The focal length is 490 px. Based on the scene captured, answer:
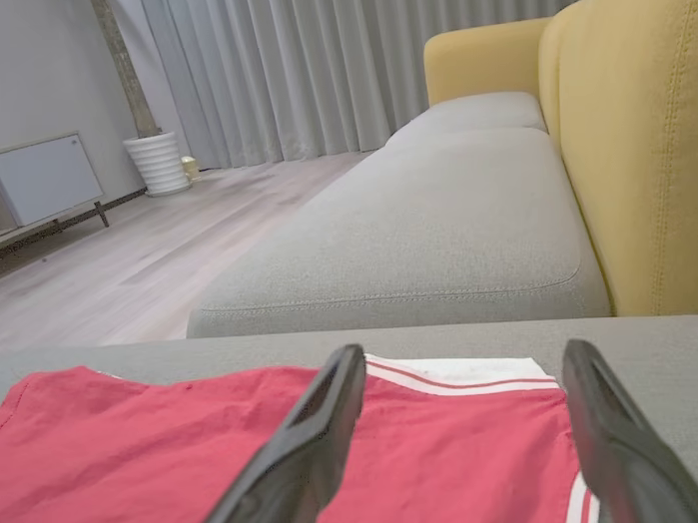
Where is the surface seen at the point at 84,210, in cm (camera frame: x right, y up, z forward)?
(-148.2, 27.6, 321.9)

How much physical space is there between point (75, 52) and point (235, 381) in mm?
3693

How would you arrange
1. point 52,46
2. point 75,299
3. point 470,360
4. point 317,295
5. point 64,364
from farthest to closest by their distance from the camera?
point 52,46 > point 75,299 > point 317,295 > point 64,364 > point 470,360

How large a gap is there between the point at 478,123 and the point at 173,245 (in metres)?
1.449

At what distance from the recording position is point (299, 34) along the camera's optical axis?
383.8 centimetres

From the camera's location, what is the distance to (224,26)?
4004 mm

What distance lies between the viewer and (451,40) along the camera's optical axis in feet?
8.899

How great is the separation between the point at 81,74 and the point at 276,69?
123.3cm

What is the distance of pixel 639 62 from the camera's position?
0.448 m

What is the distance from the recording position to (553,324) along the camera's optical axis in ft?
1.286

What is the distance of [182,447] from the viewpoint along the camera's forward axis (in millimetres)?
325

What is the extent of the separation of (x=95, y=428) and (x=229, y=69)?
4.093 m

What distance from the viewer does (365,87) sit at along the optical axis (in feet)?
12.515

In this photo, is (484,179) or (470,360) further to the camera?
(484,179)

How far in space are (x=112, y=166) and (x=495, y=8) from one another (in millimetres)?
2719

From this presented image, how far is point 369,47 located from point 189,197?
1619mm

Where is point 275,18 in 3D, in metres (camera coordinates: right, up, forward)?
(-0.491, 1.706, 3.854)

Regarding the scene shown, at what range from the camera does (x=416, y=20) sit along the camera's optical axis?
3559 mm

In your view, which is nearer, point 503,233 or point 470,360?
point 470,360

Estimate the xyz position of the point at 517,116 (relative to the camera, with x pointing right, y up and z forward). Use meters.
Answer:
(0.606, 0.529, 1.759)

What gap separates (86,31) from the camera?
354.2cm

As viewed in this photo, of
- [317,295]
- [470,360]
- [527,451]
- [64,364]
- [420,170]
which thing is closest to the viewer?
[527,451]

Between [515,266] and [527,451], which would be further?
[515,266]
